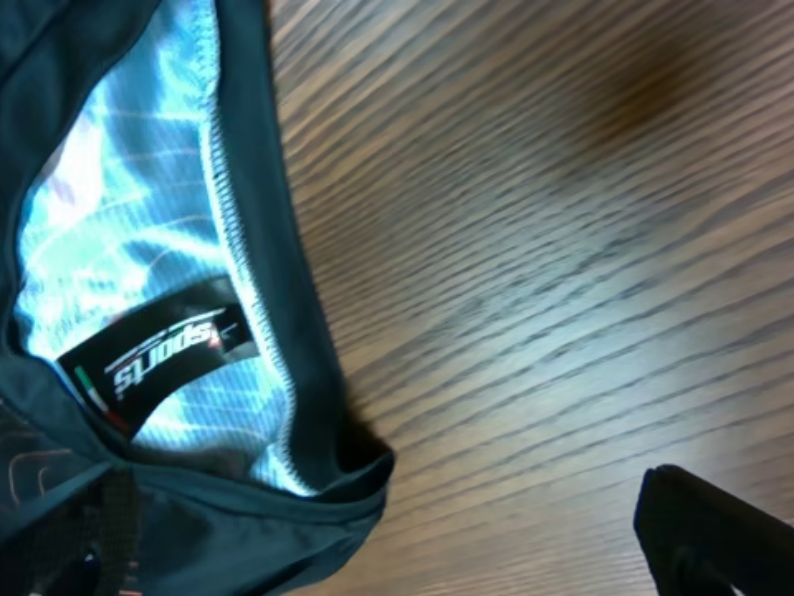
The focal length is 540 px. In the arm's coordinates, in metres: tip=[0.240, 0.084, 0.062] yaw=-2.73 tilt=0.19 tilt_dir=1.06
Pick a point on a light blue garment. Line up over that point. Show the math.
Light blue garment: at (121, 242)
Spot straight below the gripper: (426, 290)
Gap right in the image ≈ -0.083 m
Gap up in the image ≈ 0.015 m
Image right, in the arm's axes = (cos(yaw), sin(yaw)) = (cos(-2.73), sin(-2.73)) = (-0.916, -0.400)
Image up, in the arm's axes = (-sin(yaw), cos(yaw)) = (0.400, -0.916)
Move = gap right * image right + gap up * image up = -0.083 * (-0.916, -0.400) + 0.015 * (0.400, -0.916) = (0.082, 0.019) m
Goal = tip + move = (0.240, 0.084) + (0.082, 0.019) = (0.322, 0.103) m
Length of the move = sqrt(0.082^2 + 0.019^2) = 0.084 m
Lined up to begin with (within 0.02 m)? 0.084 >= 0.02, so no
